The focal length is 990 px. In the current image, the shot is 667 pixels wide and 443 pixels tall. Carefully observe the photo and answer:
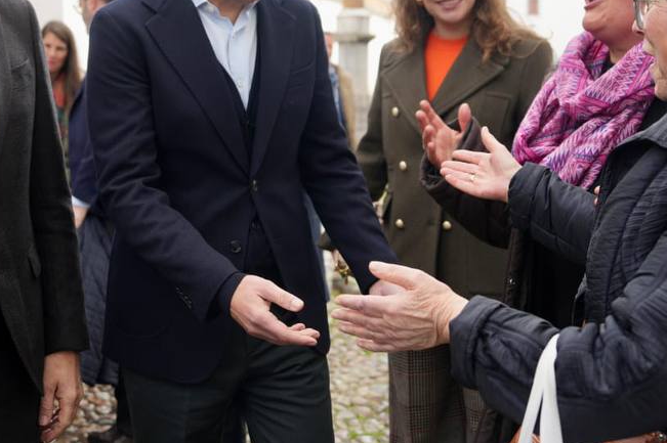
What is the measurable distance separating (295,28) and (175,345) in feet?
3.07

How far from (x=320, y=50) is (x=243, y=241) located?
63cm

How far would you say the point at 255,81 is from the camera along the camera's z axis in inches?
104

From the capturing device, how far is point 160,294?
8.62 ft

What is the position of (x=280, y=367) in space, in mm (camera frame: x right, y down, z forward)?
(-143, 391, 2675)

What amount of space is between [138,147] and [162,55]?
0.82 ft

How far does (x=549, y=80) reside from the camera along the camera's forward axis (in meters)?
2.93

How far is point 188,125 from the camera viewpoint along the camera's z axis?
253 centimetres

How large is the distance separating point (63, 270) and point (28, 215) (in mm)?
203

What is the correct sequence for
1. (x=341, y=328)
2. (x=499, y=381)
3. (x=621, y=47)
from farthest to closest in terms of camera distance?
(x=621, y=47), (x=341, y=328), (x=499, y=381)

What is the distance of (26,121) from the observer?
2.36 m

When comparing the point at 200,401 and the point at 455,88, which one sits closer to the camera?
the point at 200,401

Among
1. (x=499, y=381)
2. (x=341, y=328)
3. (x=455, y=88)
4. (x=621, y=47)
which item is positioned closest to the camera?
(x=499, y=381)

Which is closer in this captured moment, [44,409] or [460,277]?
[44,409]

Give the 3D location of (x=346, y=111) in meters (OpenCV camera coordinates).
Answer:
(0.08, -0.67, 5.98)

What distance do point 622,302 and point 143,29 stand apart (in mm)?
1455

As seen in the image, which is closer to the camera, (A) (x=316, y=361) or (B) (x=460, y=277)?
(A) (x=316, y=361)

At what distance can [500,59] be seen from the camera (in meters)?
3.62

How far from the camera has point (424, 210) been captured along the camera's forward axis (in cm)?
373

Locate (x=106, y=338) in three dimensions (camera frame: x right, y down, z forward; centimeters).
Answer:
(-63, 32, 273)

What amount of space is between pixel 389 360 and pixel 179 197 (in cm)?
96

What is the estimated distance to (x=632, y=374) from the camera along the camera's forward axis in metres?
1.59

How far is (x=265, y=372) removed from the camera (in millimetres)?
2677
